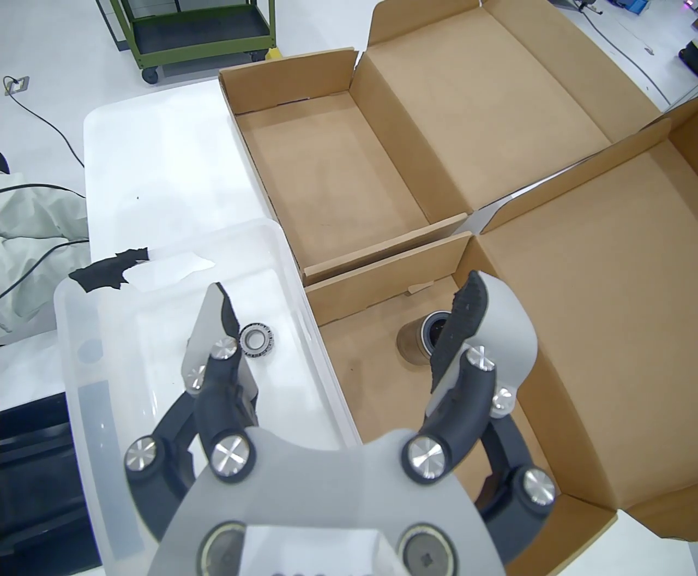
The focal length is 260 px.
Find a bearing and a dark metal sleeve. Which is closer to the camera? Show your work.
Bearing: at (258, 338), depth ≈ 29.4 cm
Dark metal sleeve: at (416, 341), depth ≈ 25.6 cm
Comparison: 25.6 < 29.4
Closer: dark metal sleeve
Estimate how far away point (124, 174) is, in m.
0.348
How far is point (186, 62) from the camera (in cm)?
123.2
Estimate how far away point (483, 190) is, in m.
0.304
